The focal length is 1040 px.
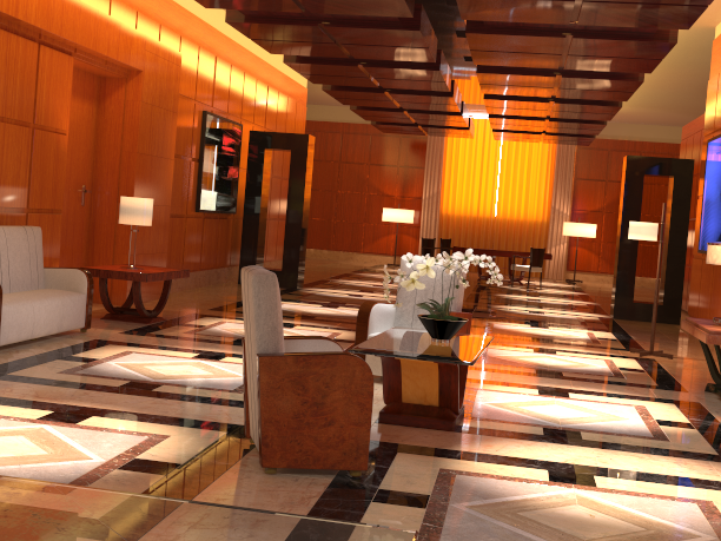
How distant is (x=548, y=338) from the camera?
12328 millimetres

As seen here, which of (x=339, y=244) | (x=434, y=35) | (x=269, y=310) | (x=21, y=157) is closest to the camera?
(x=269, y=310)

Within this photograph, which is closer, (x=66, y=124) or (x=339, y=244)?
(x=66, y=124)

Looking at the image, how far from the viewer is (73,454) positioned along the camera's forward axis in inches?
200

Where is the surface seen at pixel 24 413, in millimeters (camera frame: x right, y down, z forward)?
(-1910, 808, 5896)

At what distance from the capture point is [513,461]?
226 inches

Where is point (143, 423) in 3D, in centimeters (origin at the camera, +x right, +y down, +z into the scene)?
(-123, 86, 589)

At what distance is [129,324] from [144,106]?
9.89ft

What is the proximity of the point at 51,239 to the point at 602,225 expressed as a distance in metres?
19.4

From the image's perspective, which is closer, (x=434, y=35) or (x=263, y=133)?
(x=434, y=35)

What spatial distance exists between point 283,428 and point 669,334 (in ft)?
33.9

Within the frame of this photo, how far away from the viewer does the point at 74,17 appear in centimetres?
1003

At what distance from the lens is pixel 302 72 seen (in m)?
15.2

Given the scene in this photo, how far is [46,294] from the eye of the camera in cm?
880

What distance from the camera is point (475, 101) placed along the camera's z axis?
24.8 m

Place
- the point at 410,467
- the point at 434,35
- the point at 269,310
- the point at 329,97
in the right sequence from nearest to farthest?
the point at 269,310 → the point at 410,467 → the point at 434,35 → the point at 329,97

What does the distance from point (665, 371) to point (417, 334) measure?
397 cm

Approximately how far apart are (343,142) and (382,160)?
3.88 feet

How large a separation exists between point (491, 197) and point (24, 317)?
2049cm

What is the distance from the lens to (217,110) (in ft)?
51.1

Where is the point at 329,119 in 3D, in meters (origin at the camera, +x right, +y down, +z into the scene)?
(-0.86, -4.11, 28.32)

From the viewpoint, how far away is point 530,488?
5.18 meters

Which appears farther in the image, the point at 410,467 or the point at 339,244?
the point at 339,244
